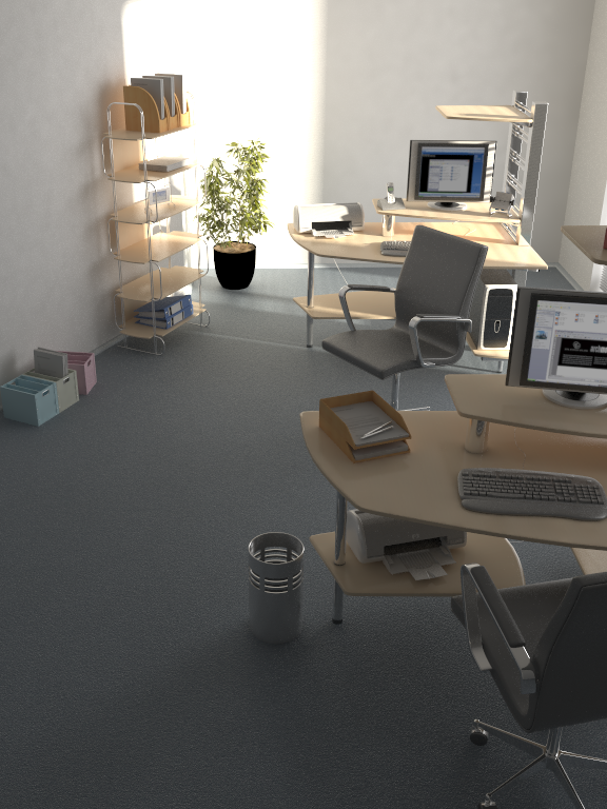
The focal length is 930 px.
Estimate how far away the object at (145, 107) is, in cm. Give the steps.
Endpoints: (136, 86), (136, 132)
True size ≈ 27.6 cm
Size in the image = 132 - 86 = 46 px
Depth = focal length × true size / size in the image = 930 × 27.6 / 46 = 558.0 cm
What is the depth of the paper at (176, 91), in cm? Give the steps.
Endpoints: (161, 73), (185, 112)
True size ≈ 28.9 cm
Size in the image = √((185 - 161)² + (112 - 73)²) = 46 px
Depth = focal length × true size / size in the image = 930 × 28.9 / 46 = 584.3 cm
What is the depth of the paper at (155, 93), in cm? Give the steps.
Endpoints: (131, 78), (165, 118)
True size ≈ 31.6 cm
Size in the image = √((165 - 131)² + (118 - 78)²) = 52 px
Depth = focal length × true size / size in the image = 930 × 31.6 / 52 = 565.2 cm
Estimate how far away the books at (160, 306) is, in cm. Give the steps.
Endpoints: (138, 316), (190, 298)
True size ≈ 37.3 cm
Size in the image = √((190 - 138)² + (316 - 298)²) = 55 px
Depth = focal length × true size / size in the image = 930 × 37.3 / 55 = 630.7 cm
